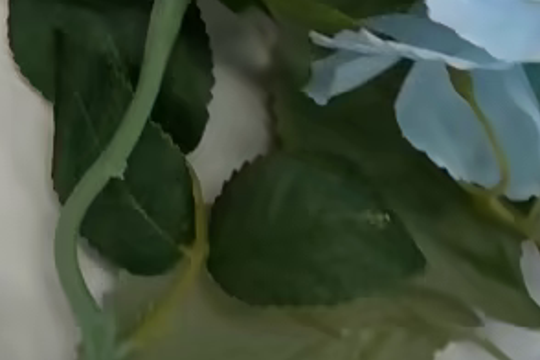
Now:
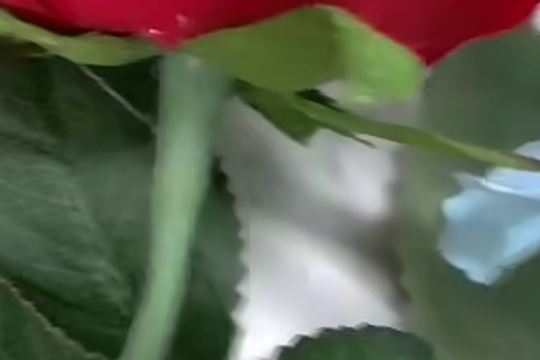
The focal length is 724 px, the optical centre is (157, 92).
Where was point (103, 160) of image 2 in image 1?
[113, 4]
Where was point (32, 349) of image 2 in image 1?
[58, 119]
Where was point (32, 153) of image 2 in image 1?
out of view
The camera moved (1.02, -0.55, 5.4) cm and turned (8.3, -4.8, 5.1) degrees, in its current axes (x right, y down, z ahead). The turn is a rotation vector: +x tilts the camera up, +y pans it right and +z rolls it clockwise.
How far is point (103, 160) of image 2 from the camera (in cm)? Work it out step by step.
Same point in image 1: (113, 4)
Lens distortion: small
With the camera's turn undone = (113, 4) rotated by (-8.3, 4.8, -5.1) degrees = (171, 111)
Parallax in x = 171 − 103 = 68 px
Pixels from centre = 171 − 157 = 14 px
Depth = (focal length × move right − pixels from centre × move ahead) / parallax = (724 × 1.02 − 14 × 5.4) / 68 = (738.48 − 75.6) / 68 = 662.88 / 68 = 9.7 cm
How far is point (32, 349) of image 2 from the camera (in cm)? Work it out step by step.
Same point in image 1: (58, 119)
Lens distortion: small
With the camera's turn undone = (58, 119) rotated by (-8.3, 4.8, -5.1) degrees = (126, 231)
Parallax in y = 231 − 349 = -118 px
Pixels from centre = 231 − 92 = 139 px
Depth = (focal length × move down − pixels from centre × move ahead) / parallax = (724 × (-0.55) − 139 × 5.4) / (-118) = (-398.2 − 750.6) / (-118) = -1148.8 / (-118) = 9.7 cm
